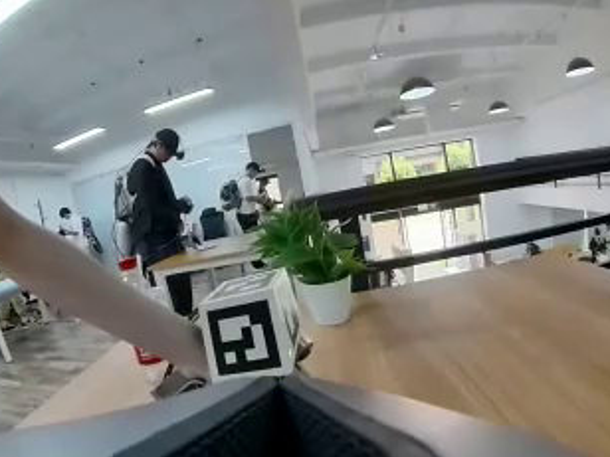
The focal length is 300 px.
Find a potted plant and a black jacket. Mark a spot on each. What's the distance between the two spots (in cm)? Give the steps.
Potted plant: pixel (296, 240), depth ≈ 59.2 cm
Black jacket: pixel (155, 220), depth ≈ 235.2 cm
Offset across the image ≈ 103.1 cm
Depth offset = 235.2 - 59.2 = 176.0 cm
Straight-line distance = sqrt(offset across the image^2 + depth offset^2) = sqrt(103.1^2 + 176.0^2) = 204.0 cm
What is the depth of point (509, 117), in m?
6.134
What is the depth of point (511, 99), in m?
5.887
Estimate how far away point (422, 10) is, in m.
3.854
